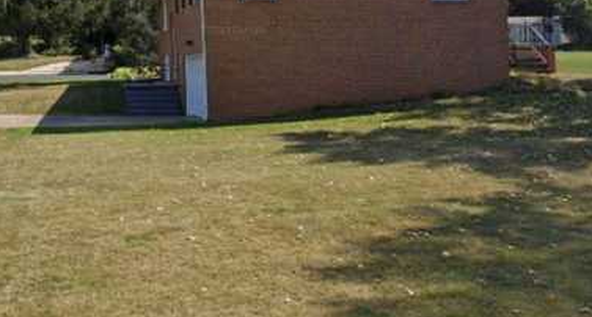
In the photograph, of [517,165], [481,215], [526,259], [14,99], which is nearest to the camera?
[526,259]

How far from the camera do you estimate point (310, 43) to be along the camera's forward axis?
2149 centimetres

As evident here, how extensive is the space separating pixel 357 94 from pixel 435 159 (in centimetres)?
1036

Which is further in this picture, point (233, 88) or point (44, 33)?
point (44, 33)

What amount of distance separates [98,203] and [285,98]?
43.0ft

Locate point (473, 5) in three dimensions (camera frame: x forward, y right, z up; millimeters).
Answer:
(22740, 5386, 4684)

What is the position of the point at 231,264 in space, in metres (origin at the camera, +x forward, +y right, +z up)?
(6.18, -0.54, -0.88)

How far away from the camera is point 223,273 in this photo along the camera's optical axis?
5929 millimetres

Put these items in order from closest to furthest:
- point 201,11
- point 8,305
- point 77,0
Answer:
point 8,305 < point 201,11 < point 77,0

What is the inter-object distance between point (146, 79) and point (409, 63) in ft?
55.2

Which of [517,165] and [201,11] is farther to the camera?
[201,11]

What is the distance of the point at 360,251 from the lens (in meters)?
6.55

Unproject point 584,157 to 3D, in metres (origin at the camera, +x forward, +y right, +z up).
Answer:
(11.72, 4.39, 0.03)

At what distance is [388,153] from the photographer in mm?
12724

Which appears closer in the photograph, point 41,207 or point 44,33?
point 41,207

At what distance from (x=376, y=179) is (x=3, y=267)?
5.38 m

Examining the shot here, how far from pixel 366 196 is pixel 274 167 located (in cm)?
283

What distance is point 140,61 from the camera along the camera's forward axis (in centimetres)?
4232

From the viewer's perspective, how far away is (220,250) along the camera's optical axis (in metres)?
6.61

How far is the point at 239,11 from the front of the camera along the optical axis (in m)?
20.8

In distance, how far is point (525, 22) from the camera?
1144 inches

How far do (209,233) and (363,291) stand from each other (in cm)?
218

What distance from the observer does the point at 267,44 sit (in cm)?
2117
